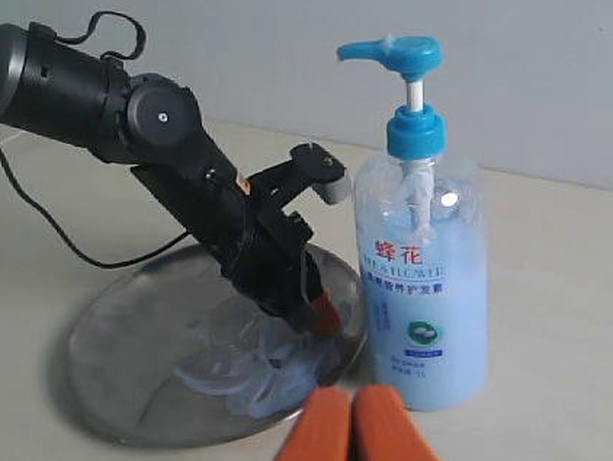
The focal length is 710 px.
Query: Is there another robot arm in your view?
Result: Yes, a black robot arm is reaching in from the left.
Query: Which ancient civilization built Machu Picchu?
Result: Machu Picchu was built by the Inca civilization.
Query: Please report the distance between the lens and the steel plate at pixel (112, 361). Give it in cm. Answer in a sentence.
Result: The camera is separated from the steel plate at pixel (112, 361) by 61 cm.
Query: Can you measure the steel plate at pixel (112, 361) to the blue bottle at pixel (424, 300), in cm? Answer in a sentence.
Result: The Euclidean distance from the steel plate at pixel (112, 361) to the blue bottle at pixel (424, 300) measures 29 cm.
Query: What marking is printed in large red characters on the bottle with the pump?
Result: The Chinese characters 蜂花.
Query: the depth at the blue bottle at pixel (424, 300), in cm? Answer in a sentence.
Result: From the lens, the blue bottle at pixel (424, 300) is about 46 cm away.
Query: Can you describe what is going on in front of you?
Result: A black robot arm reaches down over a round grey metal plate with pale, translucent smears on it. A clear pump bottle of light blue liquid stands beside the plate on a pale table. The orange tips of a gripper show at the bottom edge of my view.
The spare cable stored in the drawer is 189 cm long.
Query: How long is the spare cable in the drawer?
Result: 189 cm.
